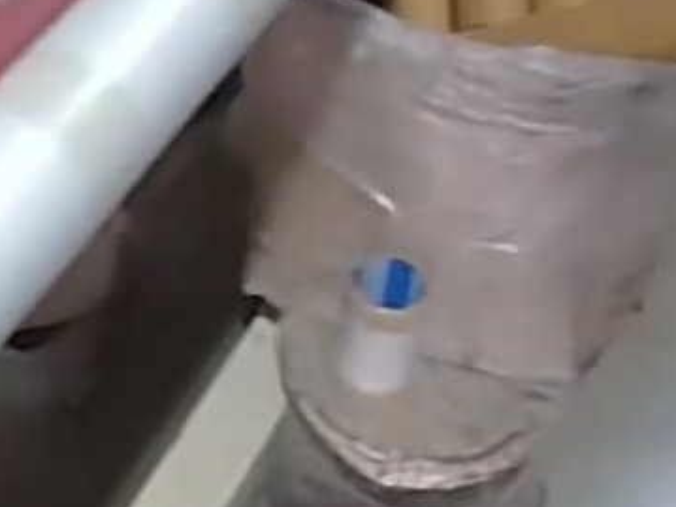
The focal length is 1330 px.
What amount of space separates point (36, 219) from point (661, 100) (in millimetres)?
849

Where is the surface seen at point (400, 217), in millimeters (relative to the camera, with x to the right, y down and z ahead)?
(63, -37, 1376)

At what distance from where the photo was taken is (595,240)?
138.4 centimetres

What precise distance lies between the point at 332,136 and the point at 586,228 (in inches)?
10.74

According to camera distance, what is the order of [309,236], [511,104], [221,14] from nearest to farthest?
[221,14], [511,104], [309,236]

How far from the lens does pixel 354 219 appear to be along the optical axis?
1.399 m

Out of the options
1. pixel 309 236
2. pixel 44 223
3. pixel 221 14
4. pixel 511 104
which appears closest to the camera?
pixel 44 223

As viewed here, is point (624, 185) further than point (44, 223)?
Yes

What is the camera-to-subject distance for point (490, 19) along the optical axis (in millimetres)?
1391

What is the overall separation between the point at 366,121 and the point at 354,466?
1.234 feet

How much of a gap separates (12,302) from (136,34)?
0.521 feet

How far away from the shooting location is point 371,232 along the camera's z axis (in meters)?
1.402

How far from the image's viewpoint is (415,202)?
4.481 feet

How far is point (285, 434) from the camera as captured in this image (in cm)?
156.4

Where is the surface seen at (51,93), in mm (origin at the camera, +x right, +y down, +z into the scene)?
(-139, -78, 635)

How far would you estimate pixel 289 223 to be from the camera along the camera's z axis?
1.430 metres

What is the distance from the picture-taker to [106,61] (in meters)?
0.653

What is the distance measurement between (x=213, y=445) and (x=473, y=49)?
558mm

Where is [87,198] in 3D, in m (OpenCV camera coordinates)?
(-0.121, -0.026, 0.636)

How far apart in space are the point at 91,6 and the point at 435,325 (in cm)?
82.6

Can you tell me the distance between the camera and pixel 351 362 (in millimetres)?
1410

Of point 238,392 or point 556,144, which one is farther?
point 238,392

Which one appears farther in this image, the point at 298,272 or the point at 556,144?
the point at 298,272
